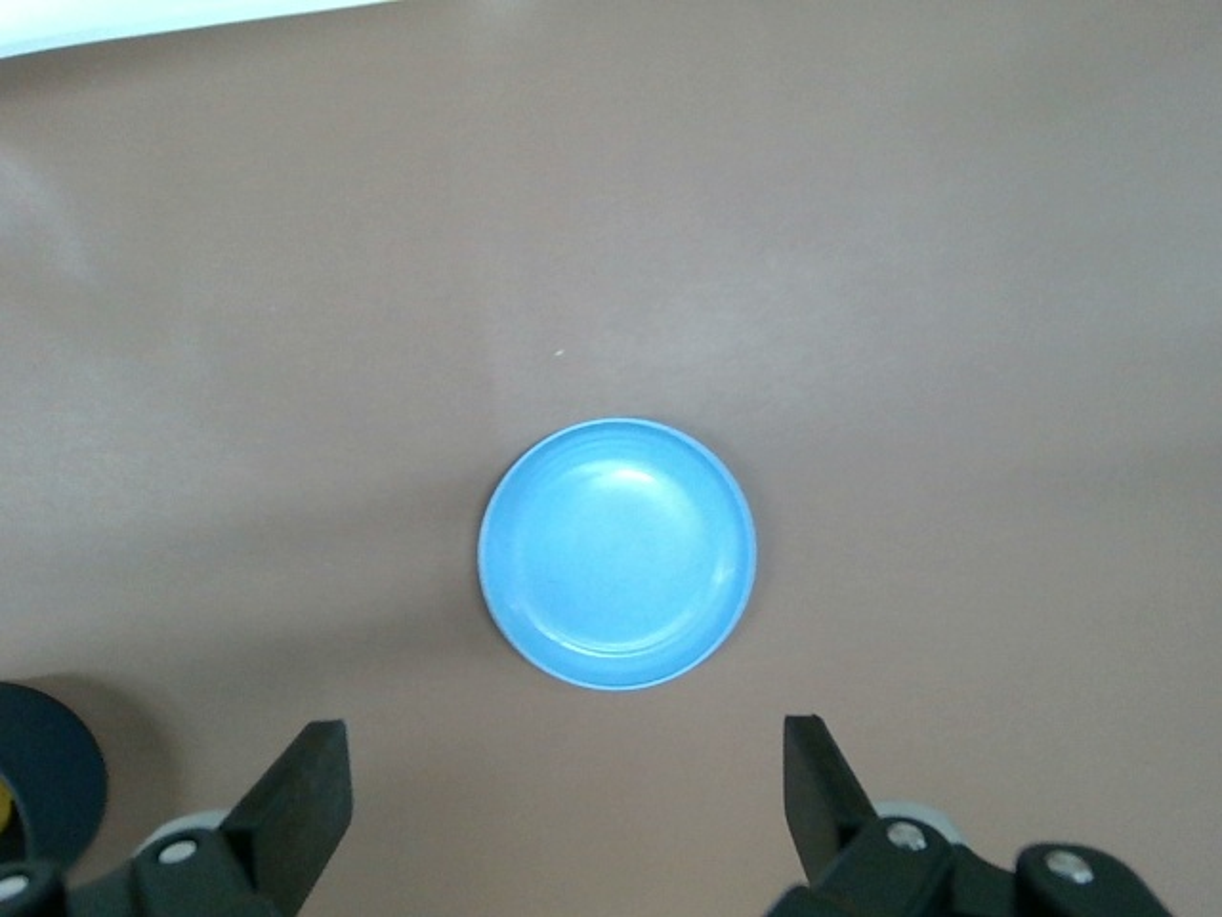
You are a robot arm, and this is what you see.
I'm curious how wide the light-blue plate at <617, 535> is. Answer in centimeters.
20.1 centimeters, roughly.
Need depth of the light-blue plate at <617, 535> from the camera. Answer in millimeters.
Depth: 549 millimeters.
